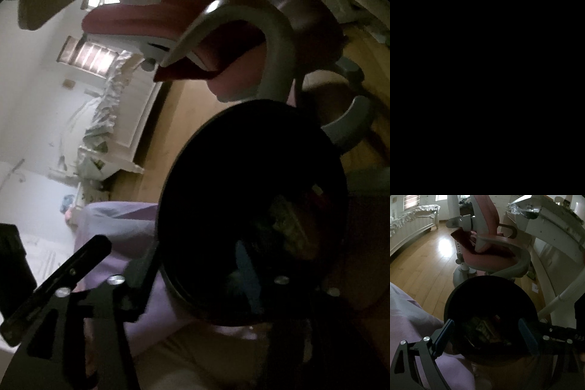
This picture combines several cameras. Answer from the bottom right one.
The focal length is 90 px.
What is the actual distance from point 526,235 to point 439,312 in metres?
1.082

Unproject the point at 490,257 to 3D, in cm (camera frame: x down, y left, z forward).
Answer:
(-17.8, -1.5, 45.5)

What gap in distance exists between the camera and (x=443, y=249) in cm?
120.3

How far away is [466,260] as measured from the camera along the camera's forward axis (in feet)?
1.695

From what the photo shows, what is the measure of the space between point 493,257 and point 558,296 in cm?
42.3

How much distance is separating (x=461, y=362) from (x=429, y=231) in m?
2.680

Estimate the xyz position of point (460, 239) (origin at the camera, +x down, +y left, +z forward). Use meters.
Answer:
(-0.281, 0.141, 0.414)

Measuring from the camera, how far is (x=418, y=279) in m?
0.810

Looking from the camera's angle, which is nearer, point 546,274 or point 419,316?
point 419,316

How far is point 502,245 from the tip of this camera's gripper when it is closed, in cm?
30.0

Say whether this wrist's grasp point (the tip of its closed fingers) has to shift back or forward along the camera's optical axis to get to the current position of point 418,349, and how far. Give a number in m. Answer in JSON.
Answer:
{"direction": "back", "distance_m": 0.077}

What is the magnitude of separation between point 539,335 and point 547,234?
13.32 inches

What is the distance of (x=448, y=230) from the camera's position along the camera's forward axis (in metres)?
1.733

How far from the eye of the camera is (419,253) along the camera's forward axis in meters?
1.067

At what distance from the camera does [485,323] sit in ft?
1.446

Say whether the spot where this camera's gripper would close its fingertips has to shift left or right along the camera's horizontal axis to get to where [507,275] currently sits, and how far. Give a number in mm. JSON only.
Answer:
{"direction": "right", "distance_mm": 97}

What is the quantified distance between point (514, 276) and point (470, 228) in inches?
13.00

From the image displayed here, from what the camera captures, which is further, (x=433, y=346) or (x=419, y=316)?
(x=419, y=316)

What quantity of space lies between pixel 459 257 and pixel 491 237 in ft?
1.307

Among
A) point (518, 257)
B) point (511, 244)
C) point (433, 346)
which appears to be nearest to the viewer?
point (433, 346)

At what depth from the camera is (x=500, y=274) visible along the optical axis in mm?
436

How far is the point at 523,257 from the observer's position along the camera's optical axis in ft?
1.159

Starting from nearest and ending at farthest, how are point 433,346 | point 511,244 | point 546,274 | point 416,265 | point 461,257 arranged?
point 433,346, point 511,244, point 461,257, point 546,274, point 416,265

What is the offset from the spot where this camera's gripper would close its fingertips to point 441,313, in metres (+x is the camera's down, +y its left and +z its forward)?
(0.128, 0.371, 0.545)

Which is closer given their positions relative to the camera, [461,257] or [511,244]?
[511,244]

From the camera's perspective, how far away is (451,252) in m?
1.179

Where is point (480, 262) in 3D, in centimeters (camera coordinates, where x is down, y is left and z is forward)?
(-15.7, 3.9, 47.3)
